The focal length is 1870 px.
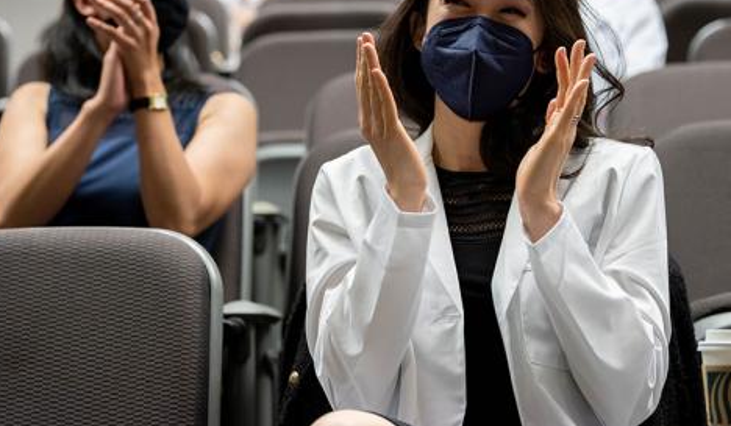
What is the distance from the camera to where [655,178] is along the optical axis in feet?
8.64

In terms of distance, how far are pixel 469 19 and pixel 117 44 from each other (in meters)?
0.99

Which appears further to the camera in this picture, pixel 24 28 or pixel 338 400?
pixel 24 28

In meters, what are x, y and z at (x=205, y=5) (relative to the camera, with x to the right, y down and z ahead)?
(-0.55, -0.72, 6.44)

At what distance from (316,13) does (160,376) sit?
2.88 meters

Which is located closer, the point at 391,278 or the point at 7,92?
the point at 391,278

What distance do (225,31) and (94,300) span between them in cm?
350

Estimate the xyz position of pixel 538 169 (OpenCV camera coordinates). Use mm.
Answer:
(224, -57, 2438)

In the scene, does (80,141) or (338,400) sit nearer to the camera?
(338,400)

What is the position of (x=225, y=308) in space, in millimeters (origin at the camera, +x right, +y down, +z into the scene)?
(-237, 161, 3164)

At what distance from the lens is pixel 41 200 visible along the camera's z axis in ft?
11.4

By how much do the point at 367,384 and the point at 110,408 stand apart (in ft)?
1.78

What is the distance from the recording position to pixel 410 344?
254 centimetres

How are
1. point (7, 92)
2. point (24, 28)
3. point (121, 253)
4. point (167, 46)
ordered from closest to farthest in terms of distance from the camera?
point (121, 253) → point (167, 46) → point (7, 92) → point (24, 28)

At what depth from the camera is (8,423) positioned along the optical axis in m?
2.92

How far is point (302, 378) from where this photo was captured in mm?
2708

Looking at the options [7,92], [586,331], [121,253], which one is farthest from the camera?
[7,92]

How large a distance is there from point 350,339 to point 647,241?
43 cm

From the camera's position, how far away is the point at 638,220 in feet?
8.49

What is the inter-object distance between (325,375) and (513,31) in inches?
22.3

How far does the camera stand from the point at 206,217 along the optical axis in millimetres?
3494

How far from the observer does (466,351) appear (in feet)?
8.60

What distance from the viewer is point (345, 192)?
271cm
